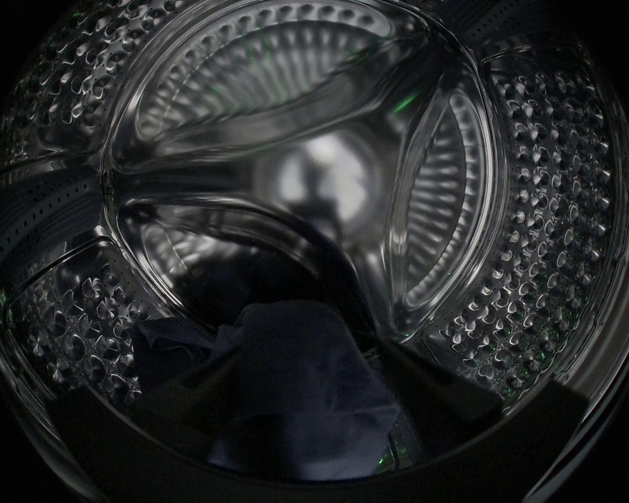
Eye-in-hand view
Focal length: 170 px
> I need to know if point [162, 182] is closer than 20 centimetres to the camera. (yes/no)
yes
